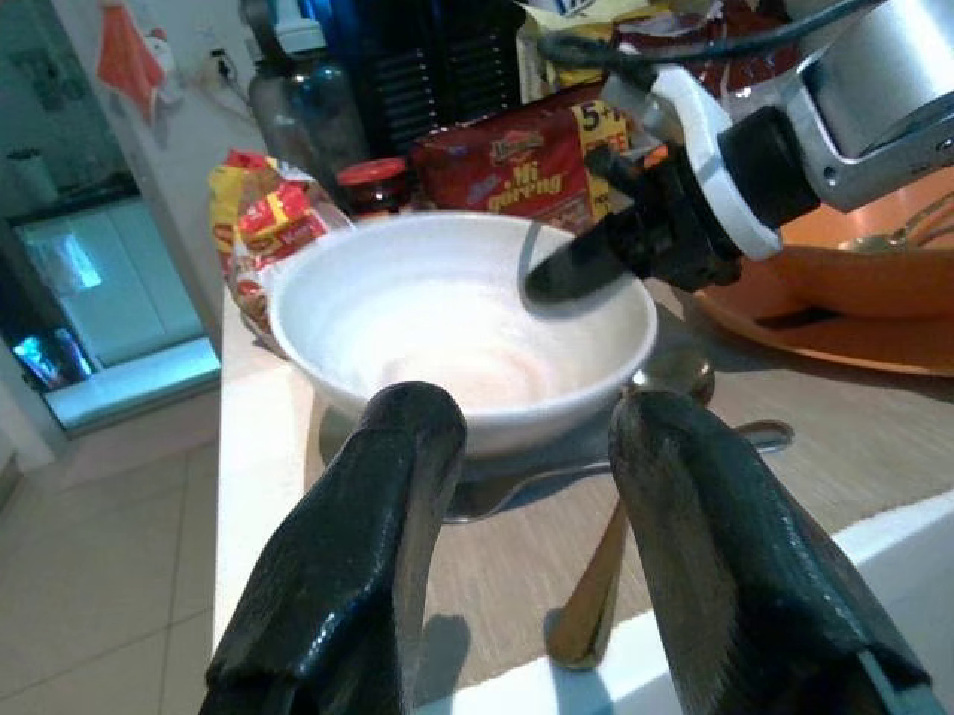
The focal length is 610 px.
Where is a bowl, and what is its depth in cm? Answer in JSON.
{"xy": [447, 335], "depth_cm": 33.6}
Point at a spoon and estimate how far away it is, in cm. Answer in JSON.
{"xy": [596, 580], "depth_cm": 22.2}
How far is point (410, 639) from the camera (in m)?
0.071
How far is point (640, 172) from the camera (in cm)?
25.7
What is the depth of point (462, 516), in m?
0.265
